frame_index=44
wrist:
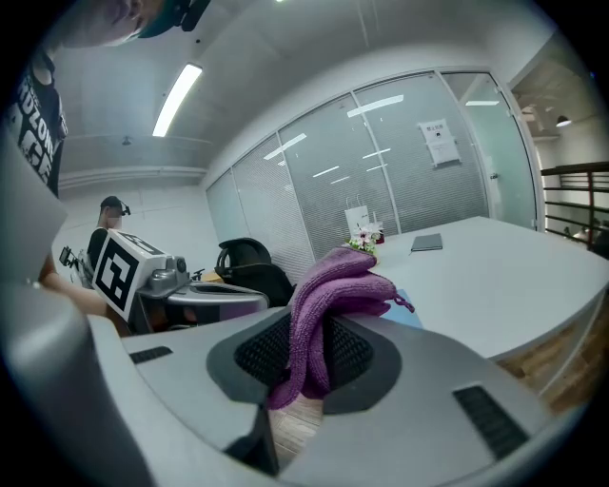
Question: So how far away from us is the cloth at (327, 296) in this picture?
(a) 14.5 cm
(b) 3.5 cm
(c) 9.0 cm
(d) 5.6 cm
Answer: c

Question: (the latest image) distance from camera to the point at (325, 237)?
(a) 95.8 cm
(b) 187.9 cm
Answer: b

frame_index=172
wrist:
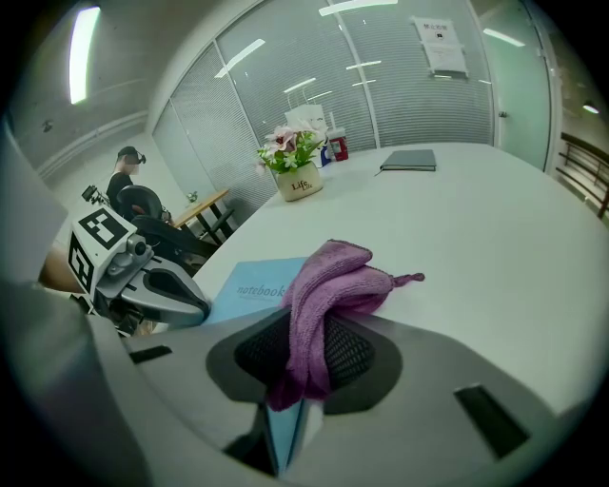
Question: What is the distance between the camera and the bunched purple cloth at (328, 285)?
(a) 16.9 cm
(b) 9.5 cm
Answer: b

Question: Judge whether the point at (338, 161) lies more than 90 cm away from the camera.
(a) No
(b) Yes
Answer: a

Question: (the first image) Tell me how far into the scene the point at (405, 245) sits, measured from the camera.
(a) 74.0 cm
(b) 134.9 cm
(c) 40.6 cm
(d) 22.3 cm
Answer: a

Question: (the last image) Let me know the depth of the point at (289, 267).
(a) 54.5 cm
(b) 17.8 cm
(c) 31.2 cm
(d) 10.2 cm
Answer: b

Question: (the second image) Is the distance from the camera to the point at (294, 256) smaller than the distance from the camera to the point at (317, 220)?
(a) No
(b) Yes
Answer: b

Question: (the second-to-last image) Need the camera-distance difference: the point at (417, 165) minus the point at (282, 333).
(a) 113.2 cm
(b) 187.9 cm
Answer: a

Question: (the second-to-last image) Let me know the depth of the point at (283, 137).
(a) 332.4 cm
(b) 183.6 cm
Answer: b

